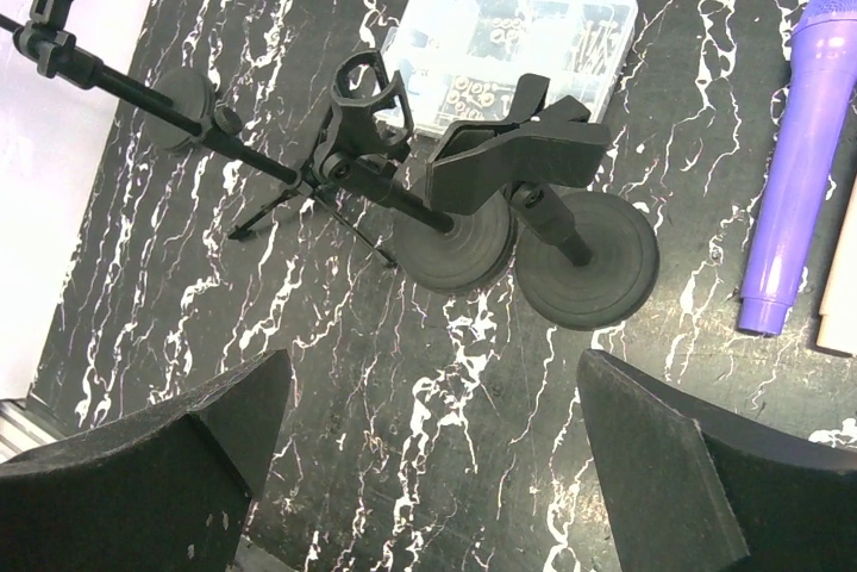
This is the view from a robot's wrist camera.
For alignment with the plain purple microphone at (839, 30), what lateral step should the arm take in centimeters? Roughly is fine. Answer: Right 26 cm
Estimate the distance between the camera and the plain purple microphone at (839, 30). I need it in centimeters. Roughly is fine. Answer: 32 cm
